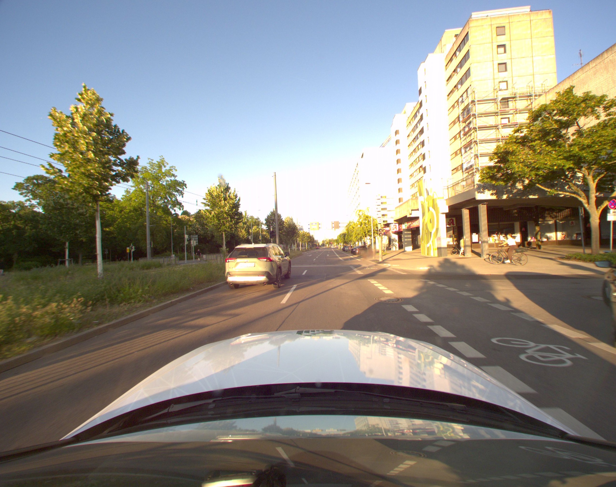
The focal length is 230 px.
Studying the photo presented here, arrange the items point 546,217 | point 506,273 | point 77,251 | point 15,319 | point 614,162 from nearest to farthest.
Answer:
point 15,319 → point 506,273 → point 614,162 → point 546,217 → point 77,251

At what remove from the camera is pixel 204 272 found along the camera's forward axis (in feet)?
30.7

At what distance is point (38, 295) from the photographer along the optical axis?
15.3 feet

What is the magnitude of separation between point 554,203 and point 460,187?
26.7 feet

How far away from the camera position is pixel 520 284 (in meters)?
7.74

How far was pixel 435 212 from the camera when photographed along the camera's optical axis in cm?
2231

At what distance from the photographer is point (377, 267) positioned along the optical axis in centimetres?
1628

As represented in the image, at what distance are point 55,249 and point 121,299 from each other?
150 feet

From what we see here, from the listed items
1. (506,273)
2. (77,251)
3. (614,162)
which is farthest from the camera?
(77,251)

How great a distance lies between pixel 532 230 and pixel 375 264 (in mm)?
22922

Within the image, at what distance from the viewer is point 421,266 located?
599 inches

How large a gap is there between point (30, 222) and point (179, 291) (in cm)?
5354

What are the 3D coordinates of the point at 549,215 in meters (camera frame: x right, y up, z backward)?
(27.82, 3.11, -27.02)

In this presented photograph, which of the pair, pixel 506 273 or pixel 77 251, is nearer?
pixel 506 273

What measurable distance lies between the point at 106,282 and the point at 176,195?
167 ft

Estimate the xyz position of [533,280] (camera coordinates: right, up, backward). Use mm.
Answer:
(8242, -1399, -8572)

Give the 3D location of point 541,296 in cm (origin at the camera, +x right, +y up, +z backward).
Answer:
(600, -140, -603)

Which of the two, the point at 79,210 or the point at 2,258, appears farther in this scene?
the point at 2,258

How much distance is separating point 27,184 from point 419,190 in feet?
303

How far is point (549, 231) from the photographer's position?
90.1 feet

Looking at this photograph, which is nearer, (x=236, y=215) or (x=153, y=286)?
(x=153, y=286)

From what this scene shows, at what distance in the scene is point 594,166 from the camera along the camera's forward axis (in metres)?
14.6

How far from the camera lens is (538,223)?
1088 inches
